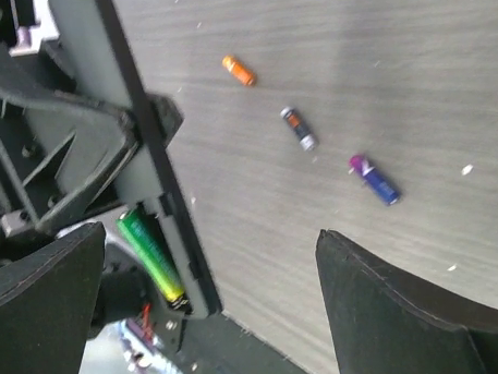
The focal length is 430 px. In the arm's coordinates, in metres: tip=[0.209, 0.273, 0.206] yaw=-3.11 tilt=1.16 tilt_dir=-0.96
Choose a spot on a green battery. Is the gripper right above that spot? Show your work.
Green battery: pixel (161, 270)
Spot straight below the gripper: (447, 214)
Error right in the image ≈ -0.041 m
Error up in the image ≈ -0.020 m
Image right, in the arm's axes = (cos(yaw), sin(yaw)) = (cos(-3.11), sin(-3.11)) = (-1.000, -0.032)
Image up, in the arm's axes = (-sin(yaw), cos(yaw)) = (0.032, -1.000)
Move = error right * image right + error up * image up = -0.041 * (-1.000, -0.032) + (-0.020) * (0.032, -1.000) = (0.040, 0.021) m
Target = tip + move = (0.209, 0.273) + (0.040, 0.021) = (0.249, 0.294) m
Length of the move = sqrt(0.040^2 + 0.021^2) = 0.045 m
Lined up (within 0.02 m)? 0.045 >= 0.02, so no
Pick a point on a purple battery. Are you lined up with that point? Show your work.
Purple battery: pixel (360, 163)
Spot straight below the gripper: (447, 214)
Error right in the image ≈ -0.056 m
Error up in the image ≈ 0.034 m
Image right, in the arm's axes = (cos(yaw), sin(yaw)) = (cos(-3.11), sin(-3.11)) = (-1.000, -0.032)
Image up, in the arm's axes = (-sin(yaw), cos(yaw)) = (0.032, -1.000)
Move = error right * image right + error up * image up = -0.056 * (-1.000, -0.032) + 0.034 * (0.032, -1.000) = (0.057, -0.032) m
Target = tip + move = (0.209, 0.273) + (0.057, -0.032) = (0.266, 0.241) m
Length of the move = sqrt(0.057^2 + (-0.032)^2) = 0.065 m
Lined up (within 0.02 m)? 0.065 >= 0.02, so no
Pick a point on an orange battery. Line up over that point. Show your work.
Orange battery: pixel (231, 63)
Spot straight below the gripper: (447, 214)
Error right in the image ≈ -0.187 m
Error up in the image ≈ 0.131 m
Image right, in the arm's axes = (cos(yaw), sin(yaw)) = (cos(-3.11), sin(-3.11)) = (-1.000, -0.032)
Image up, in the arm's axes = (-sin(yaw), cos(yaw)) = (0.032, -1.000)
Move = error right * image right + error up * image up = -0.187 * (-1.000, -0.032) + 0.131 * (0.032, -1.000) = (0.191, -0.125) m
Target = tip + move = (0.209, 0.273) + (0.191, -0.125) = (0.400, 0.148) m
Length of the move = sqrt(0.191^2 + (-0.125)^2) = 0.228 m
Already lined up (within 0.02 m)? 0.228 >= 0.02, so no
